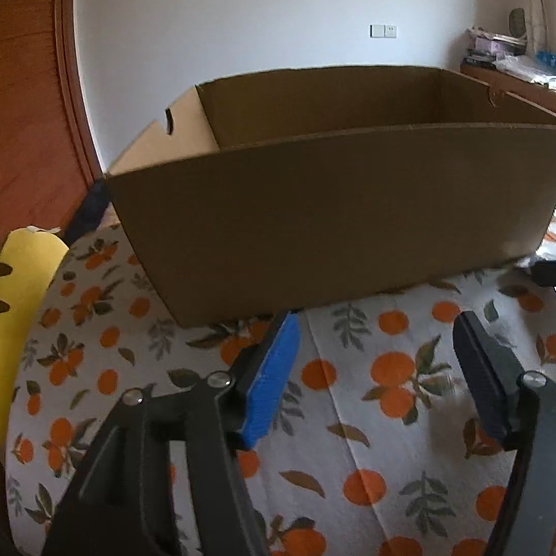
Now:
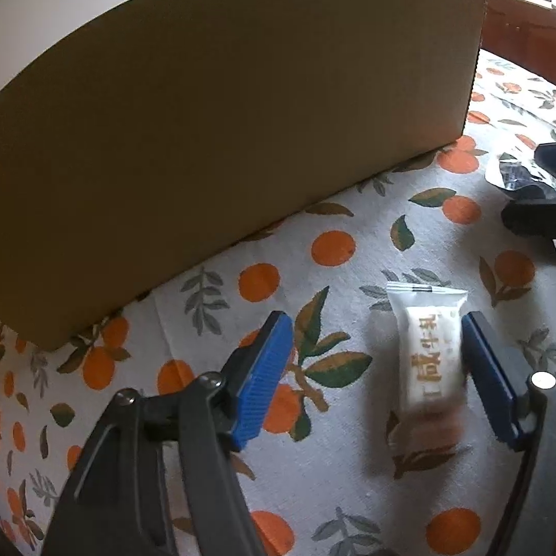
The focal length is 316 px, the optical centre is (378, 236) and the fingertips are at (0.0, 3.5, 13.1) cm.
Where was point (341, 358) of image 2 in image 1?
[443, 378]
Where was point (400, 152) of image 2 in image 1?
[495, 255]
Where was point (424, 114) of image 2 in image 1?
[518, 232]
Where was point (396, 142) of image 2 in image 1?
[492, 248]
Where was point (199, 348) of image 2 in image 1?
[344, 356]
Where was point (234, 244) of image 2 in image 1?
[375, 294]
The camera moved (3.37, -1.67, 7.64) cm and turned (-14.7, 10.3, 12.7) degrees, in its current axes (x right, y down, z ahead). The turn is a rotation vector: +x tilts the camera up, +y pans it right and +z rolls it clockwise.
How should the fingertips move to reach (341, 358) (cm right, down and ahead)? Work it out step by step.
In image 1: (443, 378)
Lens distortion: too large to triangulate
Depth ≈ 11.6 cm
Right of the camera ≈ -1.4 cm
Down from the camera ≈ 4.7 cm
From the fingertips = (right, down, depth) − fingertips = (-1.4, 4.7, 11.6) − (0.0, 3.5, 13.1) = (-1.4, 1.2, -1.5) cm
If I closed now, would that point be between the fingertips? yes
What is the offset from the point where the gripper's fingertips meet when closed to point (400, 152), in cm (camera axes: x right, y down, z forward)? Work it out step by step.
In image 1: (495, 255)
Lens distortion: too large to triangulate
Depth ≈ 17.4 cm
Right of the camera ≈ 1.3 cm
Down from the camera ≈ -4.8 cm
From the fingertips = (right, down, depth) − fingertips = (1.3, -4.8, 17.4) − (0.0, 3.5, 13.1) = (1.3, -8.3, 4.3) cm
If I closed now, would that point be between the fingertips? no
